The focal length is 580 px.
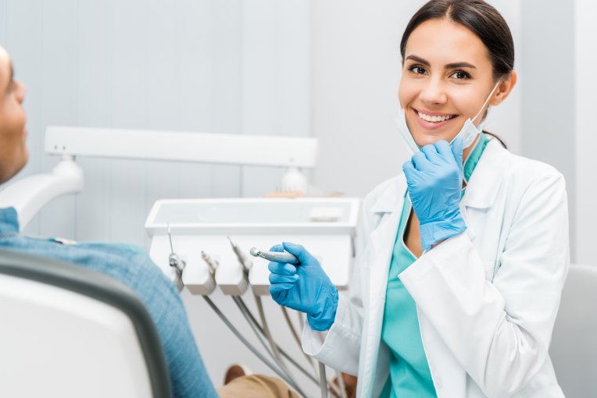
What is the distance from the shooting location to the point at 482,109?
41.7 inches

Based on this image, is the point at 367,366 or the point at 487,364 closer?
the point at 487,364

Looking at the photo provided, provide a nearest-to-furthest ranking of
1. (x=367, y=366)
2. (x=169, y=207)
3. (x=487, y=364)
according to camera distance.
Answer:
(x=487, y=364), (x=367, y=366), (x=169, y=207)

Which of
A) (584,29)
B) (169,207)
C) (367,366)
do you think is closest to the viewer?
(367,366)

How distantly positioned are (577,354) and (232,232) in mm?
713

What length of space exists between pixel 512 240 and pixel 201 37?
1.21m

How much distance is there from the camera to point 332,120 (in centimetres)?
195

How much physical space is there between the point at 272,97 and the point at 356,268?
28.6 inches

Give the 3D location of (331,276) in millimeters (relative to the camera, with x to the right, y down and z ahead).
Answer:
(66, 155, 1159)

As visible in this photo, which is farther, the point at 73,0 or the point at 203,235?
the point at 73,0

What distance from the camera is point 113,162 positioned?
1807 millimetres

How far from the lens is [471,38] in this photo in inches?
40.3

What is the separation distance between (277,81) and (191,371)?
1332mm

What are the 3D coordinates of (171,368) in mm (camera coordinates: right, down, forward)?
(-121, 162, 552)

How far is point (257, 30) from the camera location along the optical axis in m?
1.79

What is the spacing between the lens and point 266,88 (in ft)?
5.88

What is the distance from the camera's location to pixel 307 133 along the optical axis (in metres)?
1.79

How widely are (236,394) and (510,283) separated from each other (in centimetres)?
61

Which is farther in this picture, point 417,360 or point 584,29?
point 584,29

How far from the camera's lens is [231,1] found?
5.92ft

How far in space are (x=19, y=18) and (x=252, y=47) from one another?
717 mm

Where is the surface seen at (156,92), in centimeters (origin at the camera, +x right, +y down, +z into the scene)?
(-45, -34, 182)

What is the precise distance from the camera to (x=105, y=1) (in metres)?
1.79
